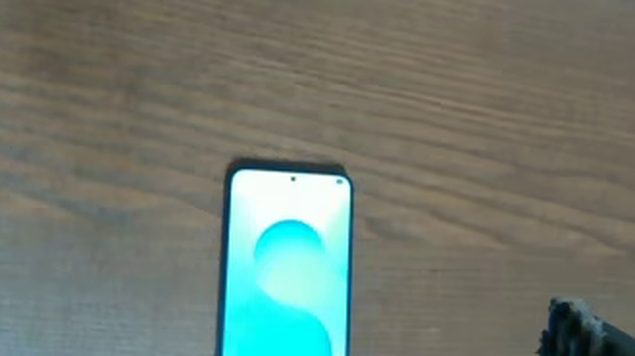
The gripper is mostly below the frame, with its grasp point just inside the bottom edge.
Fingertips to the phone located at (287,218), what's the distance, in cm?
25.5 cm.
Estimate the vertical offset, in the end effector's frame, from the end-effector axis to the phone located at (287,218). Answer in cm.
Down: 12.9 cm.
